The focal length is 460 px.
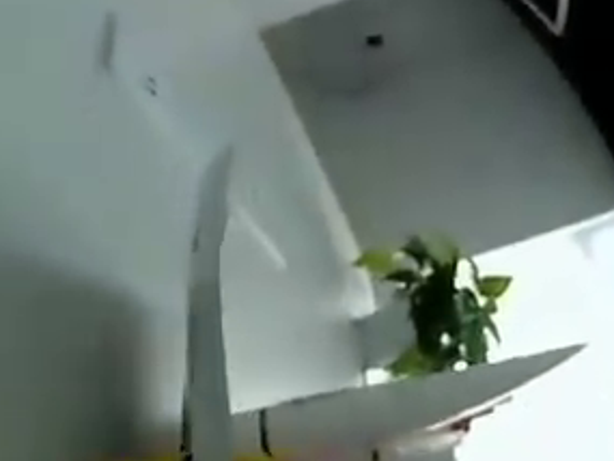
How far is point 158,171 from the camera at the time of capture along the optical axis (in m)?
0.242

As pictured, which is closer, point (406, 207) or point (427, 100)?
point (406, 207)

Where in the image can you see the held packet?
(207, 311)

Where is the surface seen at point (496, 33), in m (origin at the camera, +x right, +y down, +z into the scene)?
(1.492, -1.452, 3.019)

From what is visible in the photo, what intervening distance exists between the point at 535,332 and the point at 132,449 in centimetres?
254.7

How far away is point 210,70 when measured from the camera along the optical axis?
0.418 metres

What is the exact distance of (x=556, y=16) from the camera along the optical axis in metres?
2.732

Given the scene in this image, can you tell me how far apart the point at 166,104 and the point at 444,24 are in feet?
11.233

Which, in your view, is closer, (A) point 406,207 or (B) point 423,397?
(B) point 423,397

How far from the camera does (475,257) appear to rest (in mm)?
2488

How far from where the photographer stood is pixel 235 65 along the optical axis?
0.548 metres

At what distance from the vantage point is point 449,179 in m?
2.684

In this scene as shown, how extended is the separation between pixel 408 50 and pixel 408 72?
8.29 inches

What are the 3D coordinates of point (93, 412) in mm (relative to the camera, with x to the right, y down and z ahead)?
(-70, 62, 133)

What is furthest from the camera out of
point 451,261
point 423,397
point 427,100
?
point 427,100

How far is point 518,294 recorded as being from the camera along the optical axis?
2.367 meters

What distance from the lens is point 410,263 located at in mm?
1018

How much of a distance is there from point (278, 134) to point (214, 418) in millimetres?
610
